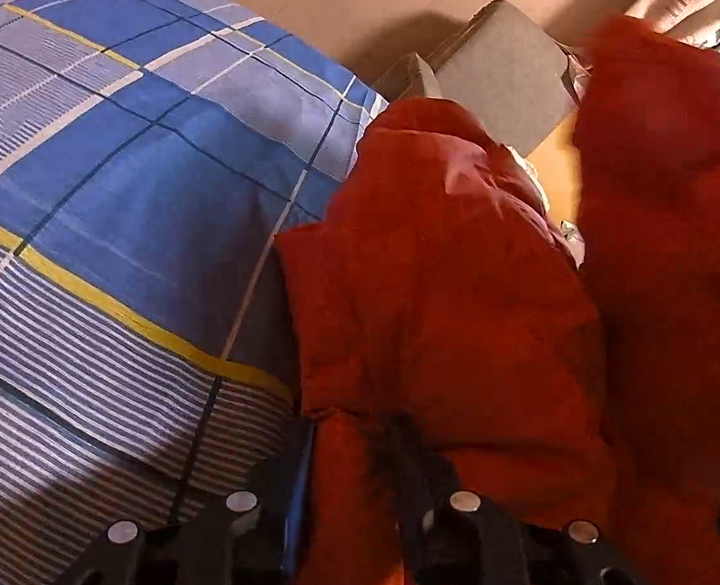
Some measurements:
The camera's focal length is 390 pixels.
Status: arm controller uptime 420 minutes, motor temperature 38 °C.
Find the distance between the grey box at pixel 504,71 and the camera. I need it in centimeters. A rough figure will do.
92 cm

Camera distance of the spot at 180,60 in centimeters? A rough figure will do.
22 cm

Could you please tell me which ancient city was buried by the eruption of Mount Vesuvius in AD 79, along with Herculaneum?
Pompeii

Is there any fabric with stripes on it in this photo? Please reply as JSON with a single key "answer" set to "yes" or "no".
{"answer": "yes"}

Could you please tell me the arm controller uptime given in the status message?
420 minutes

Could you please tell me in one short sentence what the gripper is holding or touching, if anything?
The gripper appears to be touching a padded piece of red-orange fabric.

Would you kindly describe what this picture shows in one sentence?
A black gripper reaches toward a puffy red-orange item lying beside a blue checked and striped sheet, with a cardboard box in the background.

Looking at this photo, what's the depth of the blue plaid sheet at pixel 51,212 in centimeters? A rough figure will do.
11 cm

